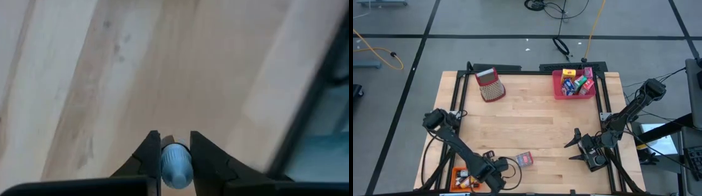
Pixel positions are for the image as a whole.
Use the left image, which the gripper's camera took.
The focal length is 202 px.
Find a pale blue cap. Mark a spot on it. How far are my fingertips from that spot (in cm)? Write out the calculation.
Where the fingertips would meet: at (176, 138), depth ≈ 11.0 cm
Pale blue cap: at (176, 165), depth ≈ 8.5 cm
Ahead = object depth − fingertip depth = 8.5 − 11.0 = -2.5 cm
Right of the fingertips ≈ -0.2 cm
Down from the fingertips ≈ 0.7 cm
Distance = √(ahead² + right² + down²) = √((-2.5)² + (-0.2)² + 0.7²) = 2.6 cm
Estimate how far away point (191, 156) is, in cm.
8.9
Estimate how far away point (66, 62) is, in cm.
15.5
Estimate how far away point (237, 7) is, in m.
0.15
